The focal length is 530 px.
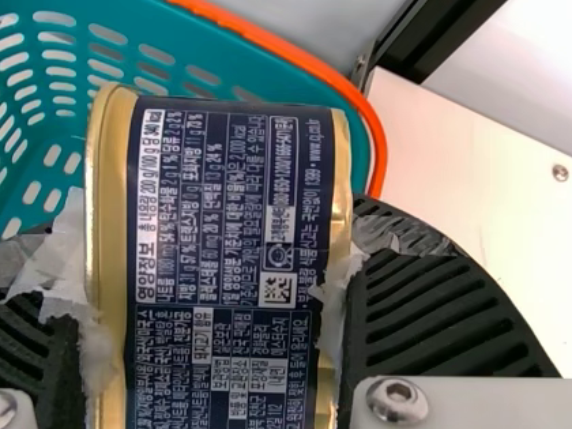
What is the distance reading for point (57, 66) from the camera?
36.6 cm

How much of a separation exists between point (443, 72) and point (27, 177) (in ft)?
1.162

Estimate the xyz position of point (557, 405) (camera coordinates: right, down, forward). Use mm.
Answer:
(35, 24, 69)

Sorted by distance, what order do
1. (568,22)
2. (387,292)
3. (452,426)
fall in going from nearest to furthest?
(452,426)
(387,292)
(568,22)

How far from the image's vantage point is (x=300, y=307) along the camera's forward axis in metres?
0.105

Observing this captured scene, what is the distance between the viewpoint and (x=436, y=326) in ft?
0.291

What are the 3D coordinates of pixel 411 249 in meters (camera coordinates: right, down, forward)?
(0.025, 0.007, 0.108)

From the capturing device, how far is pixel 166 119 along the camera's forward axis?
3.91 inches

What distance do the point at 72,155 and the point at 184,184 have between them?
0.369m

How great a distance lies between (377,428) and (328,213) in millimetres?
46

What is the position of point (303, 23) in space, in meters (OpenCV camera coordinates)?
(0.014, -0.159, 0.441)

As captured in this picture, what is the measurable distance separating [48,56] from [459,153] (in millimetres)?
310

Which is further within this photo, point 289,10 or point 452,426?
point 289,10

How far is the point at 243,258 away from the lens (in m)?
0.102

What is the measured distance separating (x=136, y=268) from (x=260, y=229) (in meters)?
0.025

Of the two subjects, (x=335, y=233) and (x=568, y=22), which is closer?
(x=335, y=233)

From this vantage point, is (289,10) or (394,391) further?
(289,10)

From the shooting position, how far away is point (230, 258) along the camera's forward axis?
0.335ft

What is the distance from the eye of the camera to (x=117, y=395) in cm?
10.3

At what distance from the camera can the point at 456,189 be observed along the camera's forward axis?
1.327 ft

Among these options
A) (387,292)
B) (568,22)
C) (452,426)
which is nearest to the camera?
(452,426)

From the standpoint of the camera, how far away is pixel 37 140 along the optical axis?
41.8 cm

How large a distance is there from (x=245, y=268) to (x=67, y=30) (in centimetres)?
30.1
